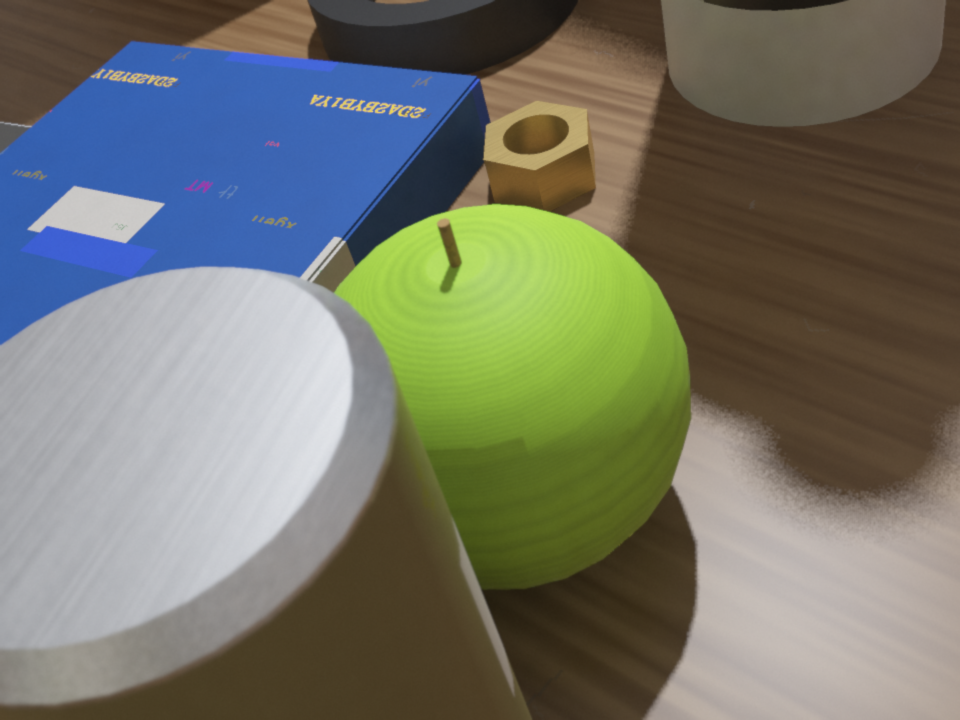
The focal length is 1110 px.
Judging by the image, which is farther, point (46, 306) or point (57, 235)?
point (57, 235)

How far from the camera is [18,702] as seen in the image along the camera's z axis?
0.113 meters

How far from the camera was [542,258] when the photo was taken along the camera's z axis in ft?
0.693

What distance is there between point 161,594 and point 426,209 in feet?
0.786

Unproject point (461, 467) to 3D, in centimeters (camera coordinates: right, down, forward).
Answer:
(-0.3, 1.9, 20.0)

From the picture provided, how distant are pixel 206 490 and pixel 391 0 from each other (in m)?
0.377

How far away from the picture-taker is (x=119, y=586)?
0.378 ft

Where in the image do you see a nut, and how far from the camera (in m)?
(545, 170), 0.330 m

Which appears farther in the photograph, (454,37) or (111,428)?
(454,37)

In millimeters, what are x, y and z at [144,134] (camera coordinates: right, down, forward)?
(-113, -76, 373)

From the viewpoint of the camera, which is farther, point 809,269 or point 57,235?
point 57,235

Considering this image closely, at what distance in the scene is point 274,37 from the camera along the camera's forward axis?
0.461m

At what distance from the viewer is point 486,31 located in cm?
39.7

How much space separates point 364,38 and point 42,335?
28.1 cm

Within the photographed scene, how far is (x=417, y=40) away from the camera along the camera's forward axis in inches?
15.63

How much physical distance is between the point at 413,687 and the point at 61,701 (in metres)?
0.045

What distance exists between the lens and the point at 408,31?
1.296 ft

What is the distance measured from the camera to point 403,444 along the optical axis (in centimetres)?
13.2
